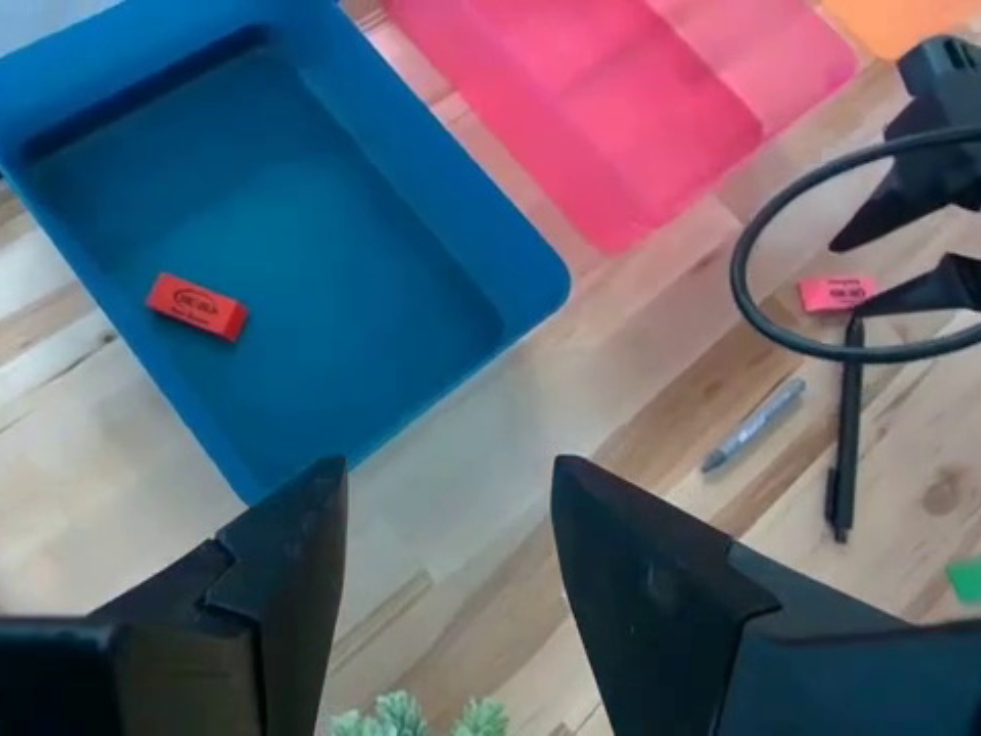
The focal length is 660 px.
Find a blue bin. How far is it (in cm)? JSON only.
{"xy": [254, 225], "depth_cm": 37.3}
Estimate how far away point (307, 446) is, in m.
0.344
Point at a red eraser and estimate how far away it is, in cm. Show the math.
Pixel: (197, 307)
Endpoints: (152, 289), (243, 325)
Apparent size = sqrt((243 - 152)**2 + (325 - 289)**2) = 98 px
Physical size ~ 5.1 cm
Depth = focal length * physical size / apparent size = 660 * 5.1 / 98 = 34.3 cm
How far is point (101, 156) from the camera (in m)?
0.369
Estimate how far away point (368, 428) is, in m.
0.352
